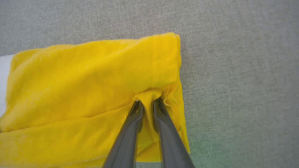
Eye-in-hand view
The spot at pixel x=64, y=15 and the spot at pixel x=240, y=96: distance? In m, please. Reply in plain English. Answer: 0.185m or so.
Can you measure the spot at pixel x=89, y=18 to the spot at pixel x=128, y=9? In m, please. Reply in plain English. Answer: Looks like 0.040m.
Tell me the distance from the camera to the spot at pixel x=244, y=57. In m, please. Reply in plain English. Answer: 0.095m or so.
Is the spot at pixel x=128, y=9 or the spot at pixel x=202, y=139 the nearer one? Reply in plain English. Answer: The spot at pixel x=202, y=139, it seems.
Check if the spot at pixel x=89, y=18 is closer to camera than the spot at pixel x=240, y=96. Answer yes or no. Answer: no
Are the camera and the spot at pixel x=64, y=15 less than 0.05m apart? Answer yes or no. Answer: no
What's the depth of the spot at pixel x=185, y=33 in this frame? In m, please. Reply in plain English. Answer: I'd say 0.102m.
